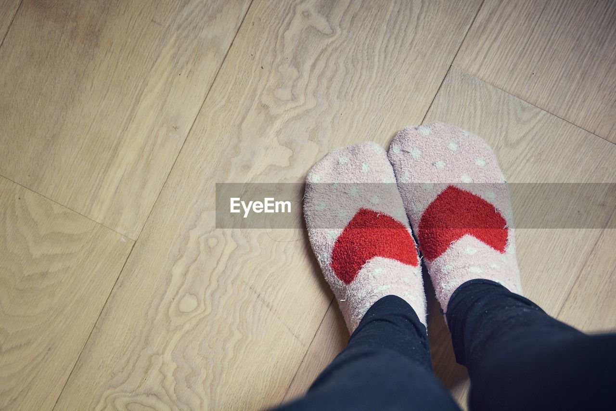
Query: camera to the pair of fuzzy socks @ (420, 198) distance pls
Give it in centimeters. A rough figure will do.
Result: about 53 centimeters
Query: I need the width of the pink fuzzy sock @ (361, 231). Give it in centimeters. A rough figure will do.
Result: about 10 centimeters
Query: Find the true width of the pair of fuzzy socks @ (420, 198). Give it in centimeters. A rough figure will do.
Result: about 20 centimeters
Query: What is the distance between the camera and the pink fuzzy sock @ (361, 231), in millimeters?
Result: about 529 millimeters
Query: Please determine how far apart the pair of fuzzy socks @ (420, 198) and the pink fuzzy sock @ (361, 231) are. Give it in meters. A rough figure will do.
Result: about 0.07 meters
